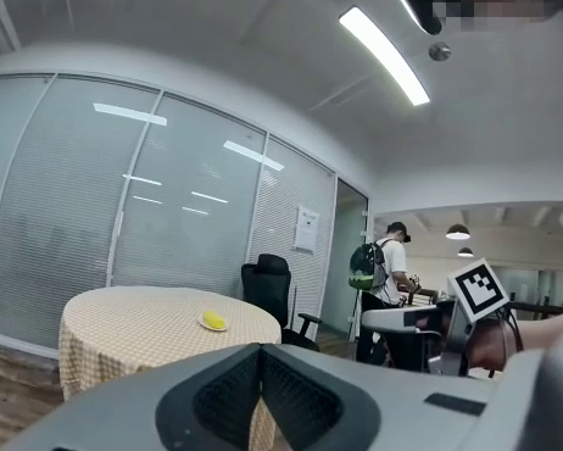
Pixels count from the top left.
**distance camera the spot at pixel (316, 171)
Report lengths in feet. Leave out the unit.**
7.4

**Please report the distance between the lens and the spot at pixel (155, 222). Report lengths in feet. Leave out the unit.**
3.9

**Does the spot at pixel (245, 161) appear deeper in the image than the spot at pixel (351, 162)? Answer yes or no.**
No

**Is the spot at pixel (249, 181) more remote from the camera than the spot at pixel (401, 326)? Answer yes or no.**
Yes

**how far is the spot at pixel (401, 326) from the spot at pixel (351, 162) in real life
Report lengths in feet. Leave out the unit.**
9.5

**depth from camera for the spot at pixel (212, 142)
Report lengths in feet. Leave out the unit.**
5.0

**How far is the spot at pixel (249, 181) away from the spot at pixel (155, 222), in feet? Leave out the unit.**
3.0

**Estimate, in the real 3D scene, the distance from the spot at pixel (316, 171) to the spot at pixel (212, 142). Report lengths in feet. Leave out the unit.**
4.1

